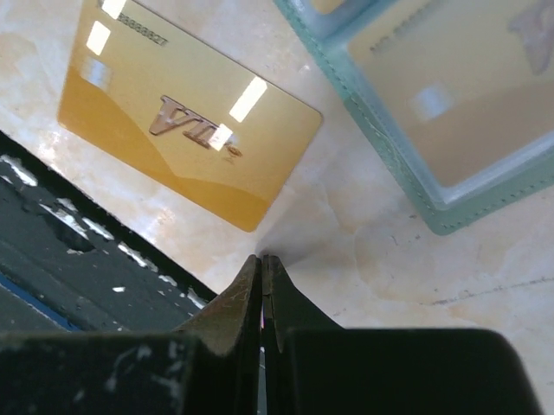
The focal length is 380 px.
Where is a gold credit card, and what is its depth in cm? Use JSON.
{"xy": [168, 105], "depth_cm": 13.0}
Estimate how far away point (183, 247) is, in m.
0.156
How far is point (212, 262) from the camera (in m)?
0.157
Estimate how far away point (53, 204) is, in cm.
15.7
